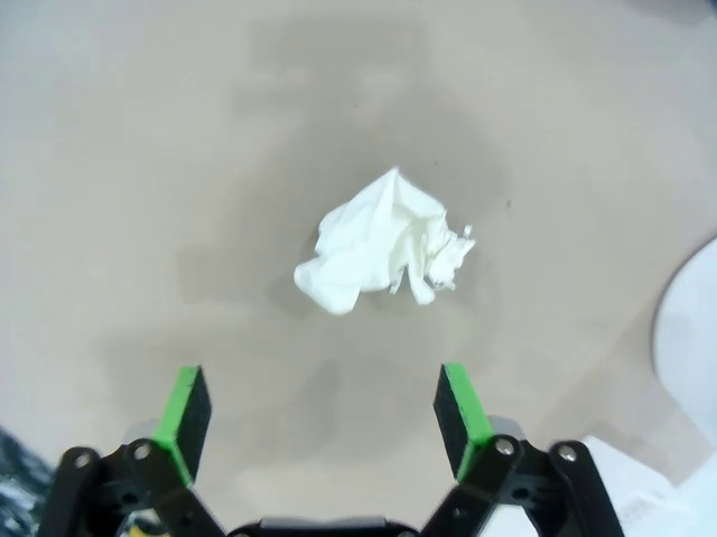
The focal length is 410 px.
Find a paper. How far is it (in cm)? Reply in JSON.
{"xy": [387, 234], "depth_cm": 17.5}
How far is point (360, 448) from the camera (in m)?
0.255
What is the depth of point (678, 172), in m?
0.184
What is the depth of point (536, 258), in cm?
20.3
